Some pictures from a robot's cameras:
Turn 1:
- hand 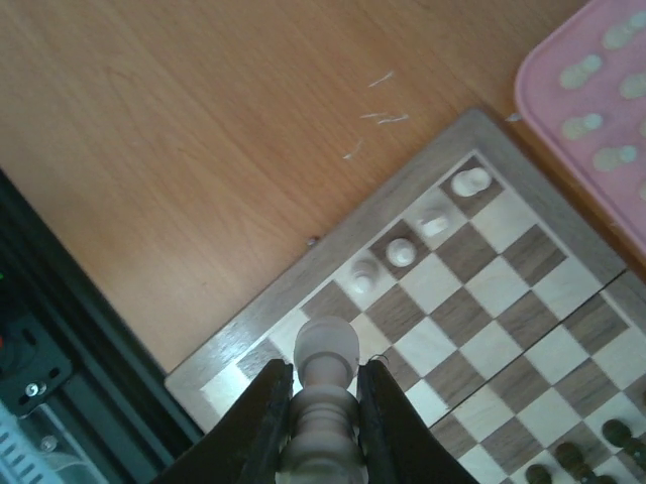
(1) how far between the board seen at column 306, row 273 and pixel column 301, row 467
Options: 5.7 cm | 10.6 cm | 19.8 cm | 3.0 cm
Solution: 19.8 cm
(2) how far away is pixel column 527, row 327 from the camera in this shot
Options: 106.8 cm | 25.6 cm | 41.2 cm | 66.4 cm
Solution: 25.6 cm
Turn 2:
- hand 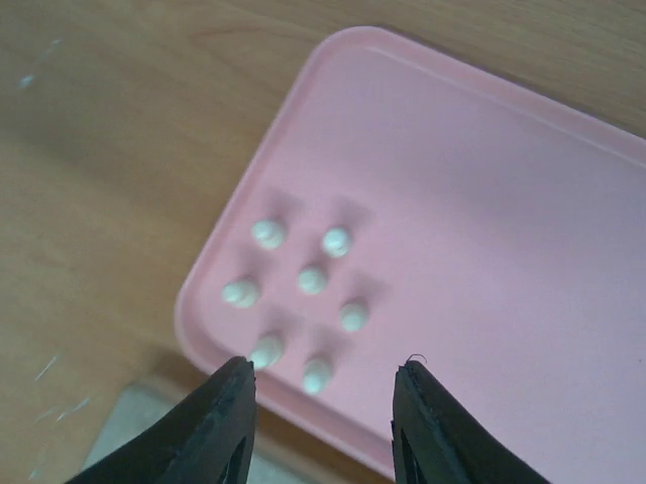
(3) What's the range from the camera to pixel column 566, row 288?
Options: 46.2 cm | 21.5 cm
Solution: 21.5 cm
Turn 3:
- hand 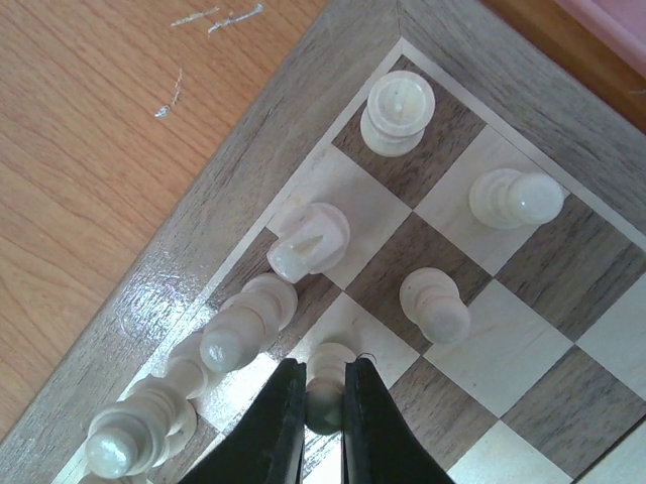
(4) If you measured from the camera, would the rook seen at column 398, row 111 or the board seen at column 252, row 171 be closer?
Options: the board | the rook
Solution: the rook
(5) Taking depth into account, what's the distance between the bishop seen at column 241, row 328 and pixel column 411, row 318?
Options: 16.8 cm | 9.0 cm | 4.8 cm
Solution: 4.8 cm
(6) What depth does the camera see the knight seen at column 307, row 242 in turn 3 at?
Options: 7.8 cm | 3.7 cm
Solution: 7.8 cm
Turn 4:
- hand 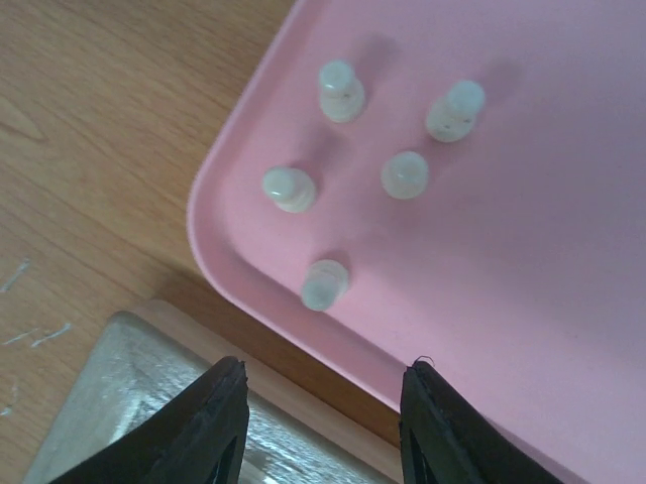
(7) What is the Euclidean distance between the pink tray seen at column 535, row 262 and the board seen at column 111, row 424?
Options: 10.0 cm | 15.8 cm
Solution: 15.8 cm
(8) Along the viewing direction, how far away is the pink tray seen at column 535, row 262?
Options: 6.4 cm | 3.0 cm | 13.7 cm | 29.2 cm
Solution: 13.7 cm
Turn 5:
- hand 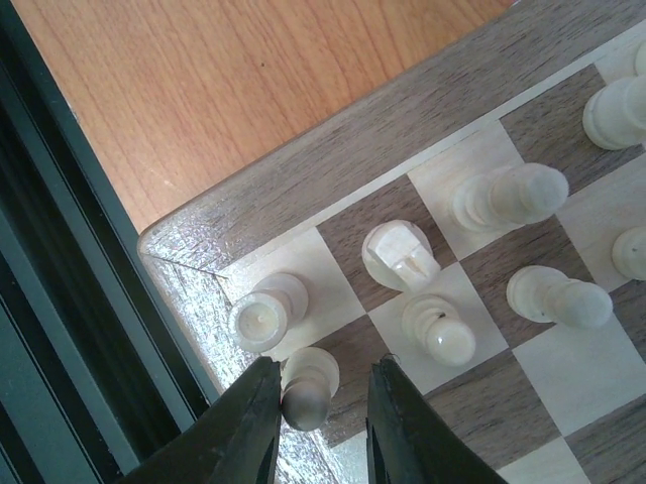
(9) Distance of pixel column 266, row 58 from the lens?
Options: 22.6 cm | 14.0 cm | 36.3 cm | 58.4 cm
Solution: 14.0 cm
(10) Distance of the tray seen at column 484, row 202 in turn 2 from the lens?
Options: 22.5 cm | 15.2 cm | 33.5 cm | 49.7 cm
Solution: 22.5 cm
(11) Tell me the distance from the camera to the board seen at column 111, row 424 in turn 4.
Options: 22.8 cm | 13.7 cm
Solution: 13.7 cm
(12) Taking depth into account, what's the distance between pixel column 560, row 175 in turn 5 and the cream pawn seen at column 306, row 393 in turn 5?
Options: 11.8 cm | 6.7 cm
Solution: 6.7 cm
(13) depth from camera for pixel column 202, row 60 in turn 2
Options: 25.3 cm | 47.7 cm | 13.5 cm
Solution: 25.3 cm
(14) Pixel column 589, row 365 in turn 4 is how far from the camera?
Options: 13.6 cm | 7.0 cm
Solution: 13.6 cm
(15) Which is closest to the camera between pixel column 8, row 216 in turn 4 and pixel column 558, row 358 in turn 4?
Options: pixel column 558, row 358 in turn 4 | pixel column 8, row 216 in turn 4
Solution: pixel column 558, row 358 in turn 4
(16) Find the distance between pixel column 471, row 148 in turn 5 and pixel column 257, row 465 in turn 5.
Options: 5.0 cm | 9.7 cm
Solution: 9.7 cm
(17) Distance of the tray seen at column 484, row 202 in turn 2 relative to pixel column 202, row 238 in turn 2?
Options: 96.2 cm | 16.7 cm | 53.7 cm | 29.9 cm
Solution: 16.7 cm
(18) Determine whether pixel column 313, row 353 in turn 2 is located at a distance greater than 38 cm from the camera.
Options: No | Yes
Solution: No
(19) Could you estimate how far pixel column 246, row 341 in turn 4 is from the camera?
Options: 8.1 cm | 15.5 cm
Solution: 15.5 cm
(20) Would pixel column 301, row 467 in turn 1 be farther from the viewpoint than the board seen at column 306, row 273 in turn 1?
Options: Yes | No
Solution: No
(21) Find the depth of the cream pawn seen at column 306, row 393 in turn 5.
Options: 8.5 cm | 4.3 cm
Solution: 8.5 cm
